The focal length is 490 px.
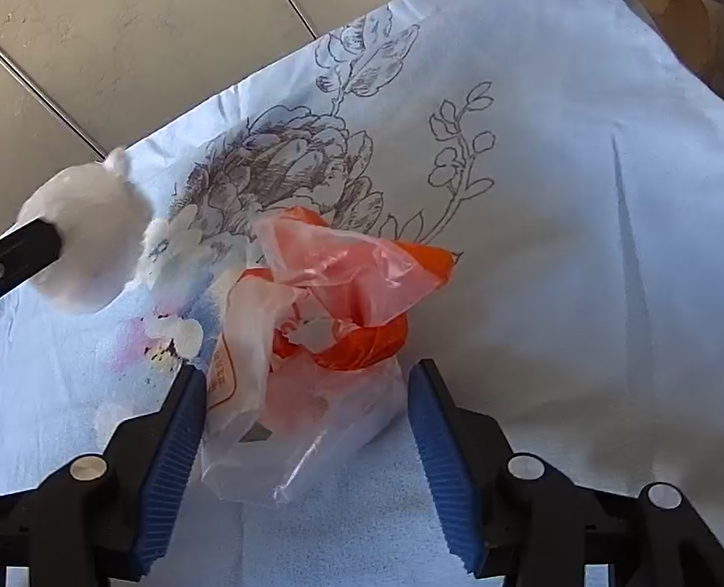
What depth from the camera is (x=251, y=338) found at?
4.46 inches

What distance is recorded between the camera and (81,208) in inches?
6.75

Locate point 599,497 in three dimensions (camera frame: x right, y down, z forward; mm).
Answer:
(45, 39, 80)

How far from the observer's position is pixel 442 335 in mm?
142

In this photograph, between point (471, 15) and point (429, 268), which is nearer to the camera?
point (429, 268)

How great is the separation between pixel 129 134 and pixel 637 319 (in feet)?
2.510

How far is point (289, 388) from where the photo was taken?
115 mm

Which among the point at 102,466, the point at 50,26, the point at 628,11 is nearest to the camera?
the point at 102,466

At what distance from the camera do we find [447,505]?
0.287ft

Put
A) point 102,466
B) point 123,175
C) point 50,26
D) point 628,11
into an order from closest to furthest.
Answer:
1. point 102,466
2. point 628,11
3. point 123,175
4. point 50,26

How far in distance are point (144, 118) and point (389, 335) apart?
0.721 meters

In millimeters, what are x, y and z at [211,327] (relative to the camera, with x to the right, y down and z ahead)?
(-58, 14, 186)

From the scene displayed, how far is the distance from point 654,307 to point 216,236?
0.579ft

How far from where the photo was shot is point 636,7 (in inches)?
5.92

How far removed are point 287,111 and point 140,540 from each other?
20.8 cm

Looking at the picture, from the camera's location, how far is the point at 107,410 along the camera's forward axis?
18.9cm

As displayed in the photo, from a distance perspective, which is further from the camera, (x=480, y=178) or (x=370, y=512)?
(x=480, y=178)

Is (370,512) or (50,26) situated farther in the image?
(50,26)

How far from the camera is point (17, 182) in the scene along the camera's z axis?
621 millimetres

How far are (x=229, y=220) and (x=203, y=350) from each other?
0.210ft

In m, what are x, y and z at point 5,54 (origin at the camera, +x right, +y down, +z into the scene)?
(-0.503, -0.334, 0.505)

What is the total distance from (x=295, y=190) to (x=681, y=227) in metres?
0.151

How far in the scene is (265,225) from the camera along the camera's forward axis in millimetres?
130
